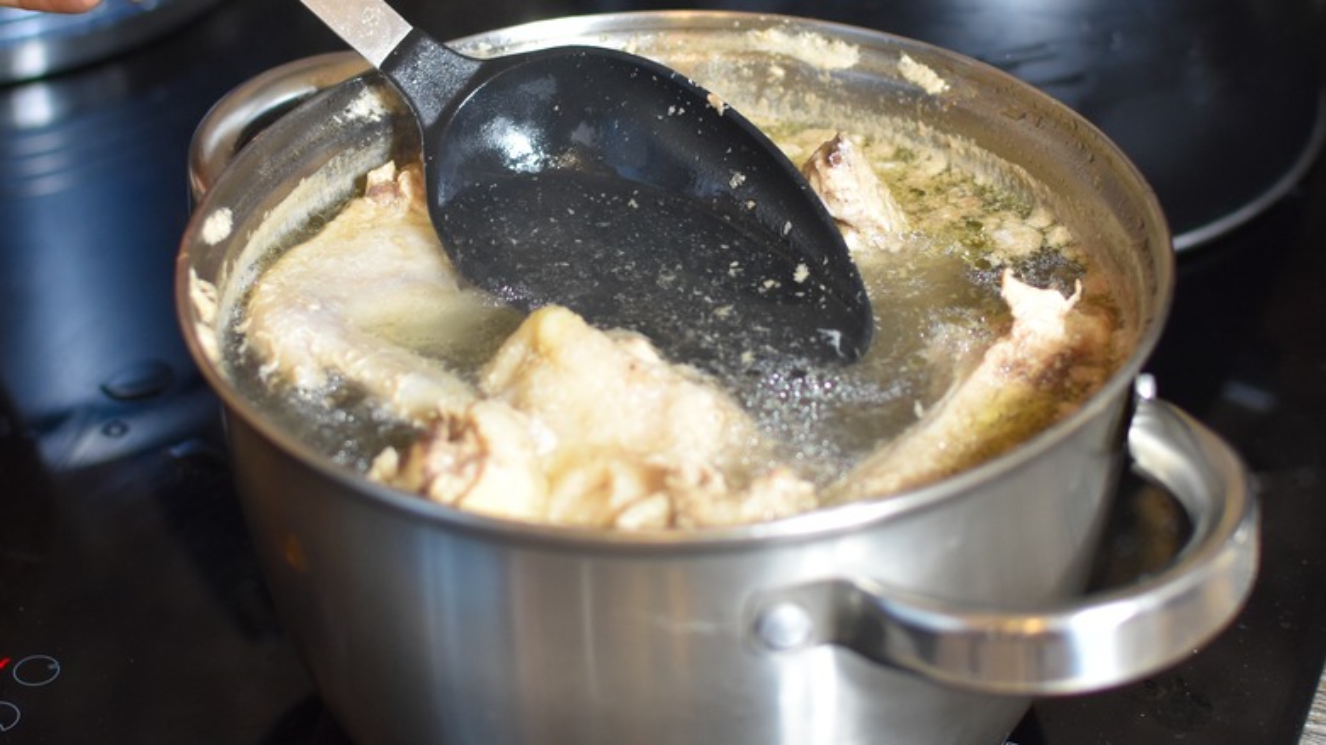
Given the pot handle at (1070, 626) and the chicken piece at (599, 439), return the one closer to the camera. The pot handle.
Who's farther from the camera here, the pot rim at (767, 528) or pixel (546, 254)? Pixel (546, 254).
Which is at less depth: pixel (46, 368) or pixel (684, 351)? Pixel (684, 351).
So how far is the pot rim at (767, 528) from pixel (684, 351)? No need to be exact. 13 cm.
